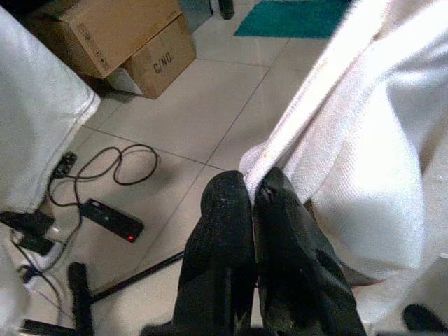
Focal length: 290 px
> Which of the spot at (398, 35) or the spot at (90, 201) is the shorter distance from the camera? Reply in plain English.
The spot at (398, 35).
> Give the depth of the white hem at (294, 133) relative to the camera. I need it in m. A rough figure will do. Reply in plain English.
The camera is 0.08m from the white hem at (294, 133).
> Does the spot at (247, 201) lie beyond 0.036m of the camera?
Yes.
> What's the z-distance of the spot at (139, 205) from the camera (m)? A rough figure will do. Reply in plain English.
About 0.91m from the camera.
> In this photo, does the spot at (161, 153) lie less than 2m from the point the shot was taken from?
Yes.
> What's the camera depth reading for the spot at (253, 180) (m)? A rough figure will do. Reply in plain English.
Approximately 0.08m.
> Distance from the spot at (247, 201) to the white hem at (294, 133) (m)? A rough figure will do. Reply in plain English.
Roughly 0.02m in a straight line.
